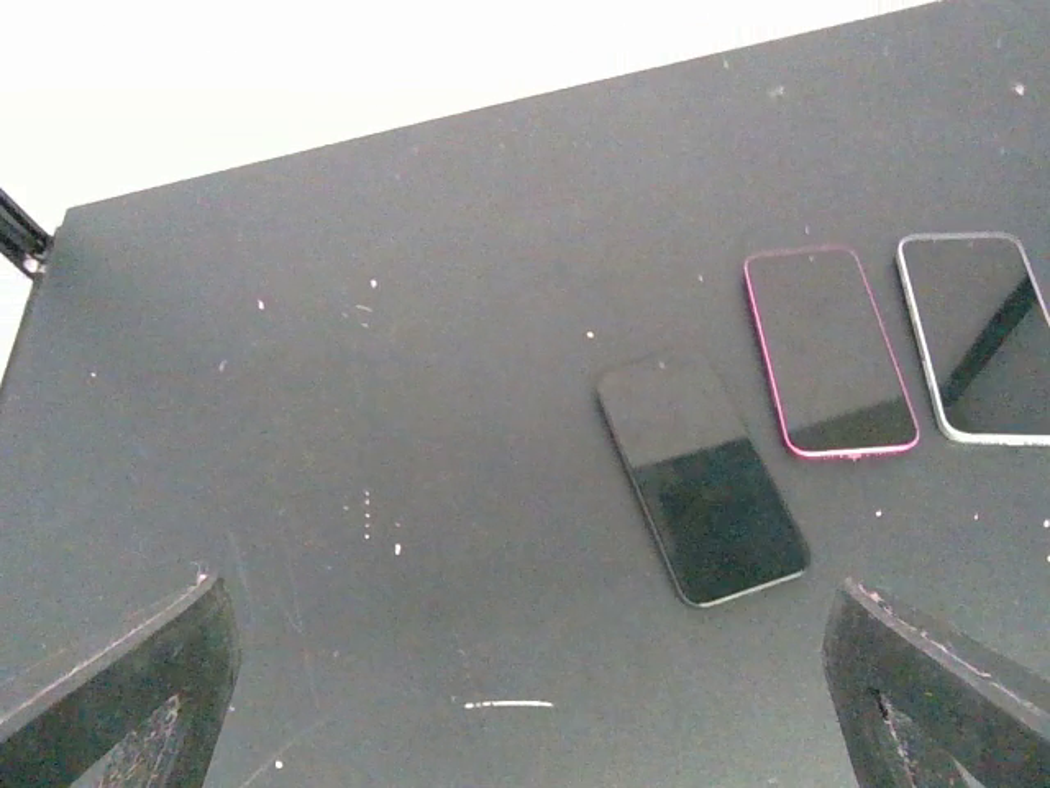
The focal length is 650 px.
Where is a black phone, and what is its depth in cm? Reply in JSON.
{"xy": [730, 542], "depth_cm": 33.2}
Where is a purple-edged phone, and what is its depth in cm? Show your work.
Position in the image: (837, 384)
Edge pixels: (766, 371), (886, 336)
Size in the image = sqrt((886 - 766)^2 + (371 - 336)^2) = 125 px
Real size: about 7.5 cm
Depth = focal length * real size / size in the image = 650 * 7.5 / 125 = 39.0 cm
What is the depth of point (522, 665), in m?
0.32
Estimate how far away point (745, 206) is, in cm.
46.0
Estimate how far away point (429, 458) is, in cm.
38.5
